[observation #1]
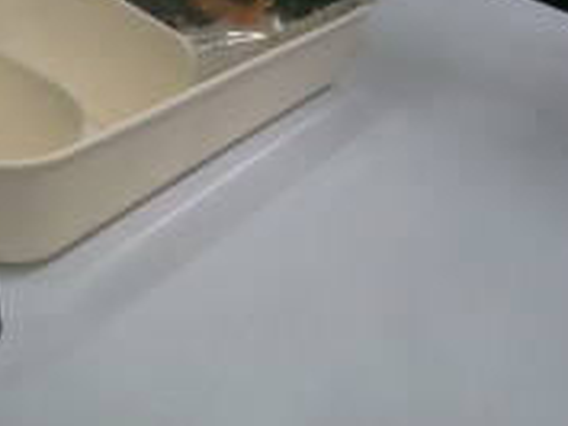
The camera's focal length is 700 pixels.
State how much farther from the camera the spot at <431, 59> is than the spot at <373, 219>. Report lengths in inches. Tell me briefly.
4.7 inches.

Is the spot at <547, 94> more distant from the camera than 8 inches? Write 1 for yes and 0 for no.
1

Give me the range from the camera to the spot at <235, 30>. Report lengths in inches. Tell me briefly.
12.0 inches or so.

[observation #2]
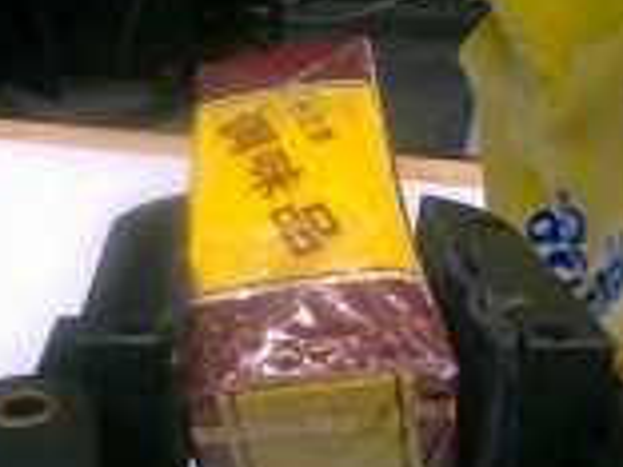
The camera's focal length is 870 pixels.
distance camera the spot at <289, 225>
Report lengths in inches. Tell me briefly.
Around 3.7 inches.

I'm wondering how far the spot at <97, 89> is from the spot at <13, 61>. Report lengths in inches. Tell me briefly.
About 6.2 inches apart.

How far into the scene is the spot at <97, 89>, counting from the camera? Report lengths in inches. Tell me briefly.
The depth is 62.0 inches.

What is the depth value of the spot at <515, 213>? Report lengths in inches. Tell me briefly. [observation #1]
I'd say 12.1 inches.

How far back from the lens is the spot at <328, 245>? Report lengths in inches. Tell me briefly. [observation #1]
10.5 inches, roughly.

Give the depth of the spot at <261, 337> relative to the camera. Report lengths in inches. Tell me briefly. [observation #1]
About 9.0 inches.

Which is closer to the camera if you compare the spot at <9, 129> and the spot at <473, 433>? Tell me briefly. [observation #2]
The nearer one is the spot at <473, 433>.

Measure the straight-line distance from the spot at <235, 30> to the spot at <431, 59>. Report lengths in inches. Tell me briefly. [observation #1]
About 5.7 inches apart.

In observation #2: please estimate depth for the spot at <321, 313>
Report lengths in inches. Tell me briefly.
Roughly 3.3 inches from the viewpoint.

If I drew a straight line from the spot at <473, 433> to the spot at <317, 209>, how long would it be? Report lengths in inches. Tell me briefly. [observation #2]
Somewhere around 1.1 inches.

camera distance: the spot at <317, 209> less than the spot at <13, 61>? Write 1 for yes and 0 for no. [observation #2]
1

